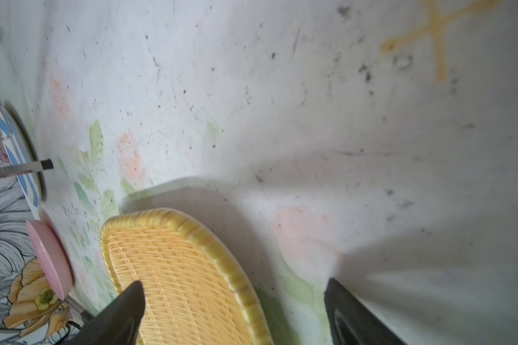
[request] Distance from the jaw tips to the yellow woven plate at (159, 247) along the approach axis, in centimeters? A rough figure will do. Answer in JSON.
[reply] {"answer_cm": 6}
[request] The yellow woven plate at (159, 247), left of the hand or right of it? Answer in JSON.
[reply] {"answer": "left"}
